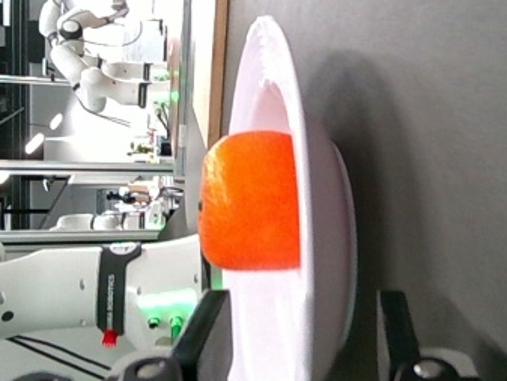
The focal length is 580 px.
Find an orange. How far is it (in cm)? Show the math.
Pixel: (251, 201)
Edges: (246, 132), (251, 270)
Size in the image = sqrt((251 - 246)^2 + (270 - 132)^2) = 138 px
True size: about 6.2 cm
Distance = focal length * true size / size in the image = 580 * 6.2 / 138 = 26.1 cm
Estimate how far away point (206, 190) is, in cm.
26.2
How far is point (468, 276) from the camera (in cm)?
15.8
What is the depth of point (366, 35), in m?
0.242
